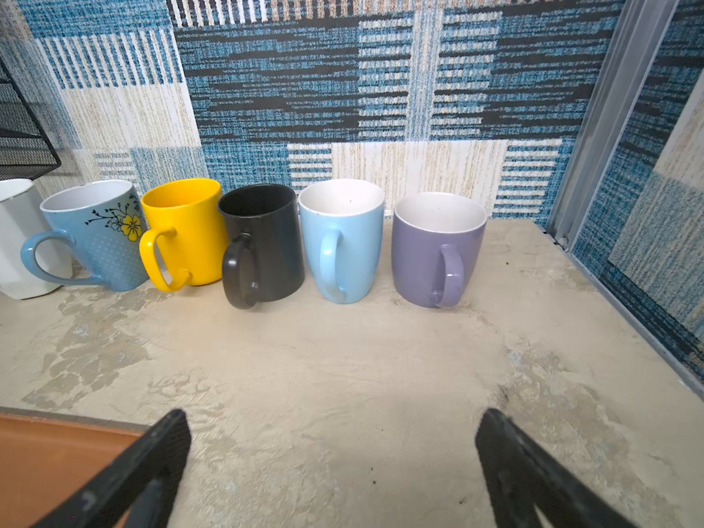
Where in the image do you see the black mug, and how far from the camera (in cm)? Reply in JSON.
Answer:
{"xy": [264, 242], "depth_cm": 27.9}

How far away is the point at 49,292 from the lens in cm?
33.4

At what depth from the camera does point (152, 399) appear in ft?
0.75

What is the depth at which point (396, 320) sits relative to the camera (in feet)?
0.98

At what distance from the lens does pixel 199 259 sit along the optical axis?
0.32 m

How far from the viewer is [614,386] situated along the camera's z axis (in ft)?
0.80

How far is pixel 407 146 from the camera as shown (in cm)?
44.7

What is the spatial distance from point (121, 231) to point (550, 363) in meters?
0.43

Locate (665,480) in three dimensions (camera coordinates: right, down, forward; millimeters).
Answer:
(190, 123, 194)

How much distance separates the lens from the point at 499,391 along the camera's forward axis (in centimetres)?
23.9

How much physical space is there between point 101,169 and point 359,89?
45.8cm

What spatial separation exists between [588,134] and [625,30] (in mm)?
104

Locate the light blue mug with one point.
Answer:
(341, 242)

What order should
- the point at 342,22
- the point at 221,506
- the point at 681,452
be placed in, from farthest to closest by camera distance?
1. the point at 342,22
2. the point at 681,452
3. the point at 221,506

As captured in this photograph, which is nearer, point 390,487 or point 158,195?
point 390,487

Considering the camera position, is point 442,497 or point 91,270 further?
point 91,270

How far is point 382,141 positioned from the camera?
1.462 ft

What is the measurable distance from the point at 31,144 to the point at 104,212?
33.0cm

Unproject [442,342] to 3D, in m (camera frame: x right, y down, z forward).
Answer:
(0.081, 0.066, 0.277)
